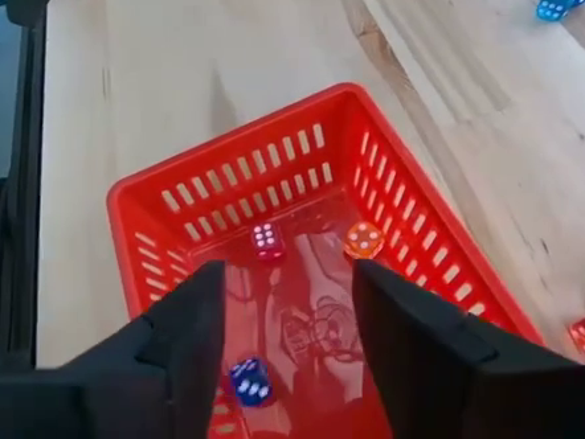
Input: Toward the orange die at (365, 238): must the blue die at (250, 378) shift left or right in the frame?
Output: right
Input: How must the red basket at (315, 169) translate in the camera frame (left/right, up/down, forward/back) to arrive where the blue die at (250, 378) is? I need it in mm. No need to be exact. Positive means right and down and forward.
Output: -30, +89, -26
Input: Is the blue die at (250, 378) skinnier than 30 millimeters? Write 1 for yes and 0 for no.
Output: 1
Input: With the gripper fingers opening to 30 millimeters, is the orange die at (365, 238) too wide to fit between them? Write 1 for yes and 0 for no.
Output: 0
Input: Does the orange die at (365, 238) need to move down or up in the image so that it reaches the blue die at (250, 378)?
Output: down
